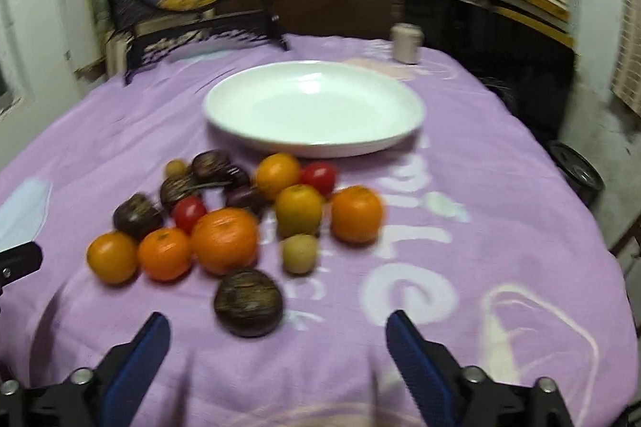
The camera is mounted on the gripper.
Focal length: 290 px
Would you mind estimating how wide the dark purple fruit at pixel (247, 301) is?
Approximately 3.7 centimeters

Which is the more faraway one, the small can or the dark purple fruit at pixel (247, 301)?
The small can

